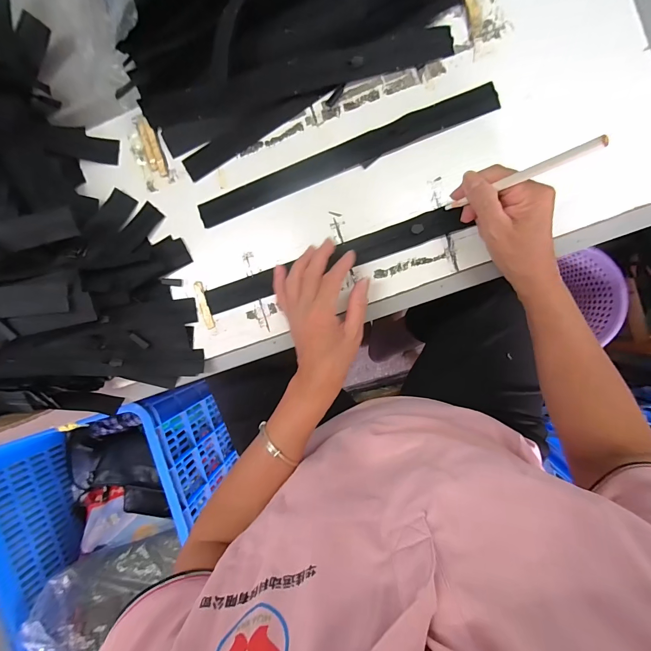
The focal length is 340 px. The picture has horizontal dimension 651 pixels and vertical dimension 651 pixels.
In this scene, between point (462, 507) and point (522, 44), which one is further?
point (522, 44)

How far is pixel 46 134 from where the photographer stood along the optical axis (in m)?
0.403

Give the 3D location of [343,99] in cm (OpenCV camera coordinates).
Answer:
(2.1, -25.5, 38.0)

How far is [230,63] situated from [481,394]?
0.499m

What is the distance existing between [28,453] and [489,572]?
3.095ft

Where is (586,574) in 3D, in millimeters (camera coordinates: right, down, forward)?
(141, 135, 182)

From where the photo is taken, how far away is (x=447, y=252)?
1.239ft

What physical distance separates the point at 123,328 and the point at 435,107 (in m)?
0.435

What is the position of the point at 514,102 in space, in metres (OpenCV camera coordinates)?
(0.202, -0.239, 0.361)

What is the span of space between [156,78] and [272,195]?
176 millimetres

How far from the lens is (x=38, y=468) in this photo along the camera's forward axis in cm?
75.0

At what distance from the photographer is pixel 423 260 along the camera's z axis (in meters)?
0.381

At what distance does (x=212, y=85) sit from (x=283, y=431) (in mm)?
374

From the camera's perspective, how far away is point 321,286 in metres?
0.344

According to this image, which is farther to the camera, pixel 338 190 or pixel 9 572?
pixel 9 572

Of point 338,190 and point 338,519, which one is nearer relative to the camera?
point 338,519

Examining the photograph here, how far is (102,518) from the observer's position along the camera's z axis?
0.767 m

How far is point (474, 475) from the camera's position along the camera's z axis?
9.99 inches

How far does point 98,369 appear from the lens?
1.309 ft

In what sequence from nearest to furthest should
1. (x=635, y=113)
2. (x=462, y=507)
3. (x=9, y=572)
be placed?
1. (x=462, y=507)
2. (x=635, y=113)
3. (x=9, y=572)

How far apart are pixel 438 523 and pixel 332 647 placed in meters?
0.095

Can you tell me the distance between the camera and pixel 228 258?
40.5 cm

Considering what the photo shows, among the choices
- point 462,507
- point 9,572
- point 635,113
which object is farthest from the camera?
point 9,572
